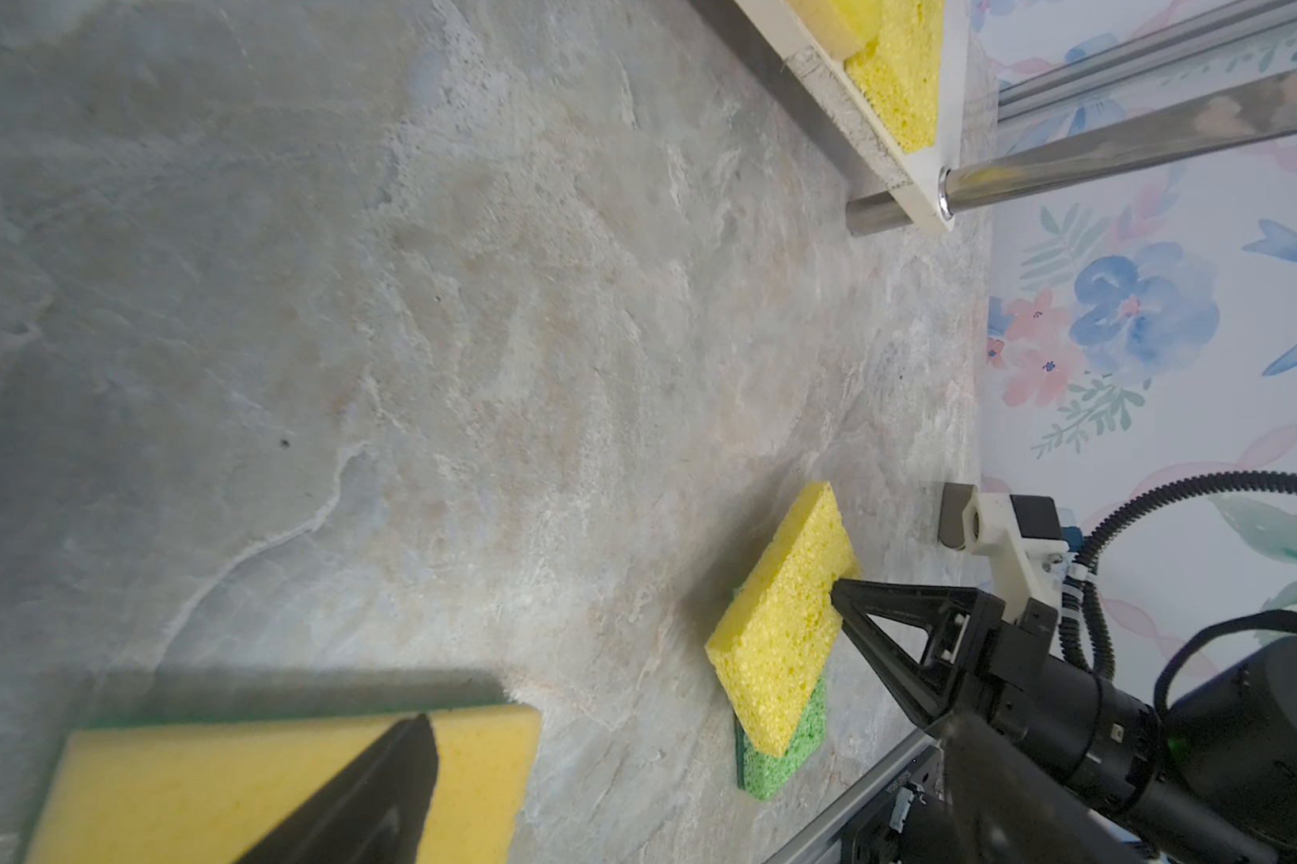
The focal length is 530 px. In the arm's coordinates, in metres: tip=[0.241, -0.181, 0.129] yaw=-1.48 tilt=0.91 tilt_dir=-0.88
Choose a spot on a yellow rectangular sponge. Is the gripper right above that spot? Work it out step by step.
Yellow rectangular sponge: pixel (164, 799)
Going straight down, the gripper lands at: (418, 606)
Offset right in the picture ≈ -0.061 m
Offset up in the picture ≈ -0.023 m
Picture right, in the arm's axes = (cos(yaw), sin(yaw)) = (cos(-1.48), sin(-1.48)) = (0.091, -0.996)
Picture up, in the arm's axes = (-sin(yaw), cos(yaw)) = (0.996, 0.091)
Move = offset right × picture right + offset up × picture up = -0.061 × (0.091, -0.996) + (-0.023) × (0.996, 0.091) = (-0.028, 0.059) m
Goal = tip + move = (0.241, -0.181) + (-0.028, 0.059) = (0.213, -0.122) m
Length of the move = √((-0.028)² + 0.059²) = 0.065 m
Lined up (within 0.02 m)? 0.065 ≥ 0.02, so no
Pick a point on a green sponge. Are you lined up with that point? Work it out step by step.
Green sponge: pixel (766, 773)
Going straight down, the gripper lands at: (418, 606)
Offset right in the picture ≈ 0.181 m
Offset up in the picture ≈ -0.126 m
Picture right, in the arm's axes = (cos(yaw), sin(yaw)) = (cos(-1.48), sin(-1.48)) = (0.091, -0.996)
Picture up, in the arm's axes = (-sin(yaw), cos(yaw)) = (0.996, 0.091)
Move = offset right × picture right + offset up × picture up = 0.181 × (0.091, -0.996) + (-0.126) × (0.996, 0.091) = (-0.109, -0.192) m
Goal = tip + move = (0.241, -0.181) + (-0.109, -0.192) = (0.132, -0.373) m
Length of the move = √((-0.109)² + (-0.192)²) = 0.221 m
Lined up (within 0.02 m)? 0.221 ≥ 0.02, so no
